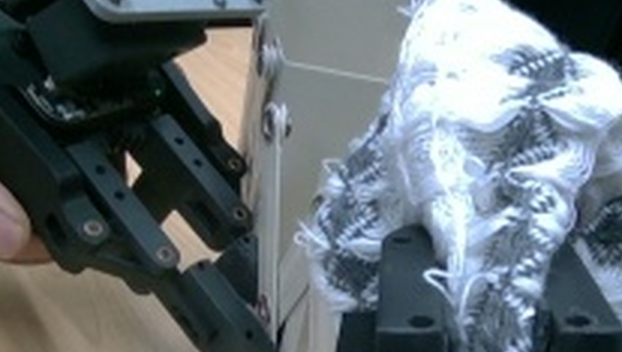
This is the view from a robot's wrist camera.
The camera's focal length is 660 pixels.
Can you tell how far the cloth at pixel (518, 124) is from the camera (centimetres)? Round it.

about 8 cm

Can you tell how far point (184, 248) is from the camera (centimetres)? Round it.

about 38 cm

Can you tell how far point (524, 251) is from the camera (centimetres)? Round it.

about 8 cm

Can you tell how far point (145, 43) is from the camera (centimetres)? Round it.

about 23 cm

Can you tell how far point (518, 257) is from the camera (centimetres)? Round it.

about 8 cm

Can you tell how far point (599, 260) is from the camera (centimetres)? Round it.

about 9 cm

